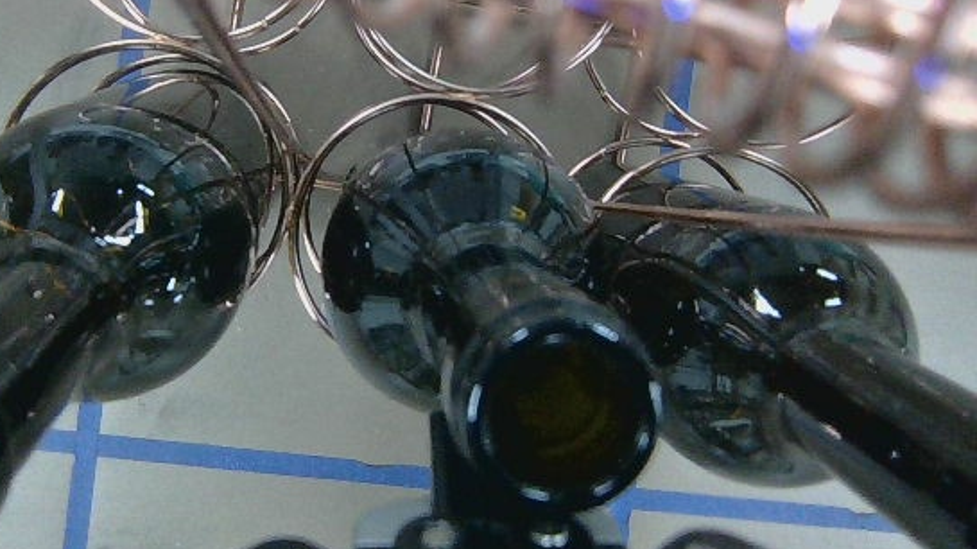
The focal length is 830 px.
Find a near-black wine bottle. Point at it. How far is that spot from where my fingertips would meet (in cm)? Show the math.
Where the fingertips would meet: pixel (470, 464), depth ≈ 16.0 cm
Near-black wine bottle: pixel (820, 341), depth ≈ 17.7 cm
Forward = object depth - fingertip depth = 17.7 - 16.0 = 1.7 cm
Right of the fingertips ≈ 7.6 cm
Down from the fingertips ≈ -2.0 cm
Straight-line distance = sqrt(forward^2 + right^2 + down^2) = sqrt(1.7^2 + 7.6^2 + (-2.0)^2) = 8.0 cm
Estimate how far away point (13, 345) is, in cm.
13.1
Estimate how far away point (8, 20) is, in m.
0.344
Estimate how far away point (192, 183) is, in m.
0.195
